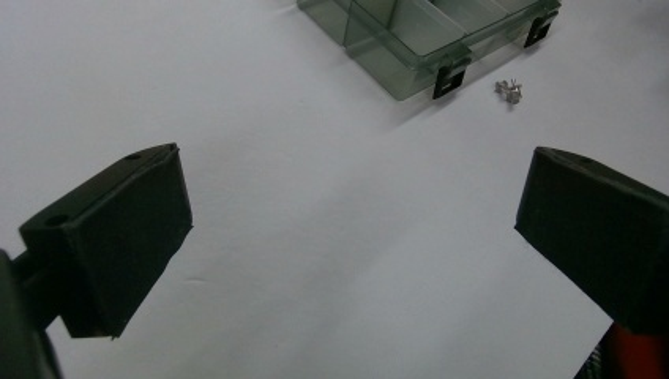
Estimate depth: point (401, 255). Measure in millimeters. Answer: Somewhere near 186 mm.
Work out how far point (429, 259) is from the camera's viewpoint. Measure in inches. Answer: Roughly 7.4 in from the viewpoint.
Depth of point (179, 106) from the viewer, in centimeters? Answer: It's about 21.3 cm away.
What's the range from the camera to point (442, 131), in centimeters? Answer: Estimated at 23.4 cm.
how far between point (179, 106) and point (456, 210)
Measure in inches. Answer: Around 7.2 in.
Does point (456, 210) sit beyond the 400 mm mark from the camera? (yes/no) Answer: No
